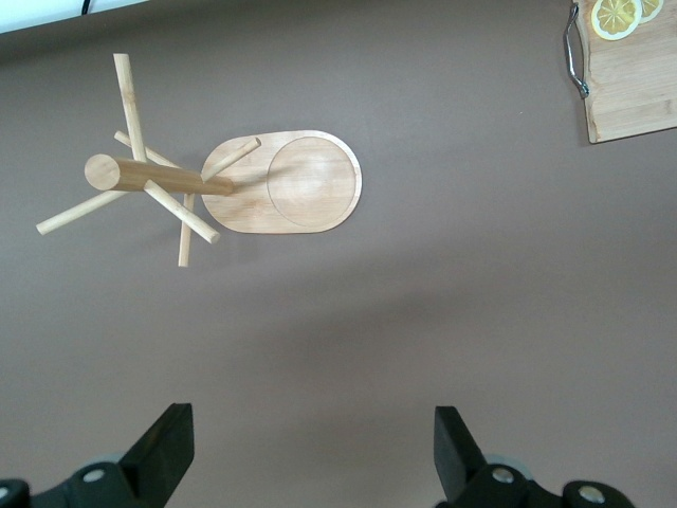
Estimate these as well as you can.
Tell me the distance between the camera and the spot at pixel (280, 200).
Maybe 0.56m.

In three-dimensional space, how far apart are the spot at pixel (280, 200) and the spot at pixel (319, 340)?
Best guess: 0.21m.

For this image, determine the depth of the spot at pixel (640, 385).
Roughly 0.60m.

need distance the spot at pixel (581, 269) to the spot at pixel (640, 385)
Around 0.20m.

Quick one: depth of the spot at pixel (237, 348)?
Roughly 0.60m from the viewpoint.

Guess how far the spot at pixel (63, 437) is from the lens.
Approximately 0.62m.

The spot at pixel (63, 437) is how far from the spot at pixel (417, 328)?
0.56m or so.

